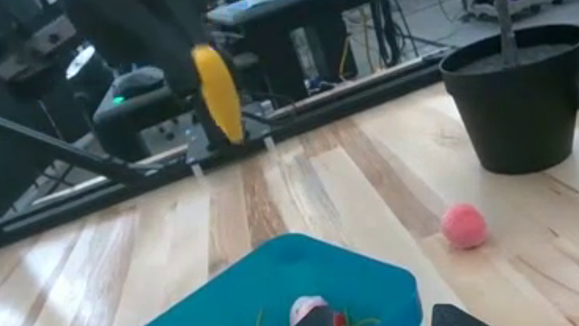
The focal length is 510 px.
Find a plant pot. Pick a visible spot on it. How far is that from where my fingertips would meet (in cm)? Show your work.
Where the fingertips would meet: at (385, 322), depth ≈ 10.9 cm
Plant pot: at (516, 100), depth ≈ 40.2 cm
Forward = object depth - fingertip depth = 40.2 - 10.9 = 29.3 cm
Right of the fingertips ≈ 13.3 cm
Down from the fingertips ≈ -12.5 cm
Distance = √(forward² + right² + down²) = √(29.3² + 13.3² + (-12.5)²) = 34.5 cm
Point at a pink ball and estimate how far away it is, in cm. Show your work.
Location: (464, 225)
Edge pixels: (464, 203), (464, 248)
Size in the image = 248 - 203 = 45 px
Real size ≈ 3.3 cm
Distance = focal length · real size / size in the image = 510 · 3.3 / 45 = 37.4 cm
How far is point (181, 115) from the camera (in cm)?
106.0
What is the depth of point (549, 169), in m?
0.442
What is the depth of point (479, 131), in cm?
43.7
